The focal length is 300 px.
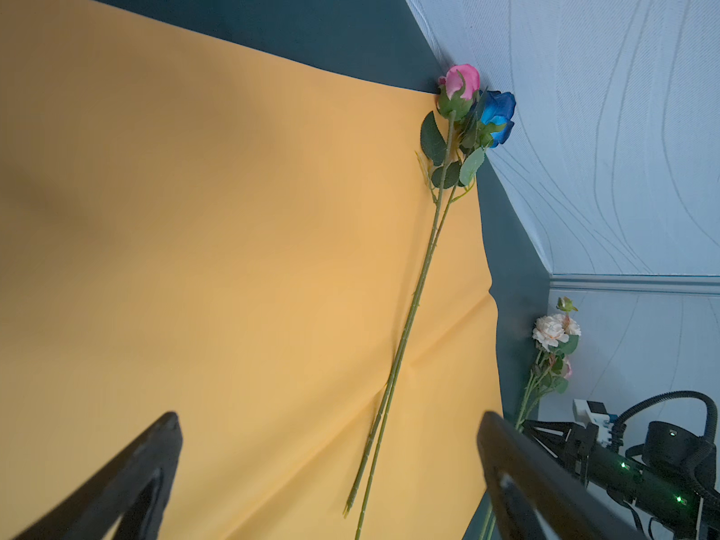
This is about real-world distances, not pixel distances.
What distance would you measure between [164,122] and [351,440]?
273 millimetres

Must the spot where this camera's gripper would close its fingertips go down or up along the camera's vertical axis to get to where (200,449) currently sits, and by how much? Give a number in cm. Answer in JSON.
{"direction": "down", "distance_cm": 5.4}

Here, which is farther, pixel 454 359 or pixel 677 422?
pixel 677 422

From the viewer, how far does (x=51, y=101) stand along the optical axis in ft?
0.410

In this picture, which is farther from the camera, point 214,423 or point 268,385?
point 268,385

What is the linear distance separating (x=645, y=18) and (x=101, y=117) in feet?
1.640

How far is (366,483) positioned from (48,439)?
253 mm

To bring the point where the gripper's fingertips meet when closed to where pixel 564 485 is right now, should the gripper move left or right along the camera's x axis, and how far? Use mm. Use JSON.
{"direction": "right", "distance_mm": 54}

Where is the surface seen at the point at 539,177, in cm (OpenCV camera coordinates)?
(31.0, -15.3, 55.7)

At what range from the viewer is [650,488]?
1.488ft

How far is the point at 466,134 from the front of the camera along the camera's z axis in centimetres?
39.0

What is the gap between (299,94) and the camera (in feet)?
0.756

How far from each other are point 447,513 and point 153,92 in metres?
0.517

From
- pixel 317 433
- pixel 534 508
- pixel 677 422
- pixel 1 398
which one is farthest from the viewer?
pixel 677 422

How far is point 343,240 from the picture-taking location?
26.7 cm

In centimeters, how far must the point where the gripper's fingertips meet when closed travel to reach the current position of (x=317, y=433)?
17.3

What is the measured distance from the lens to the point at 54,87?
0.126 m

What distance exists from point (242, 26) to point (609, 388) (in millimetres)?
873

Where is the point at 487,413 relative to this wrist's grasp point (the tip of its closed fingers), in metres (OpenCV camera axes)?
(0.048, -0.008, 0.001)

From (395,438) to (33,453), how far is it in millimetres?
288

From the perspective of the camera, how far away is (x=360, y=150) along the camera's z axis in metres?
0.283

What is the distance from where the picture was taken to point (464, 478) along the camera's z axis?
1.482 feet

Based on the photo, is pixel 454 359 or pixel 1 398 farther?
pixel 454 359

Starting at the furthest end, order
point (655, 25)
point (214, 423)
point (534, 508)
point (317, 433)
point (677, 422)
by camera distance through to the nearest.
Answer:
1. point (677, 422)
2. point (655, 25)
3. point (317, 433)
4. point (214, 423)
5. point (534, 508)

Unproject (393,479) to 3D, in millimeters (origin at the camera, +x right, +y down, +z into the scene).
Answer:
(33, 204, 325)

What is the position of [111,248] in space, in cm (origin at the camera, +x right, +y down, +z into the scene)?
(-12.8, -1.0, 14.3)

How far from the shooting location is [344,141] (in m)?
0.268
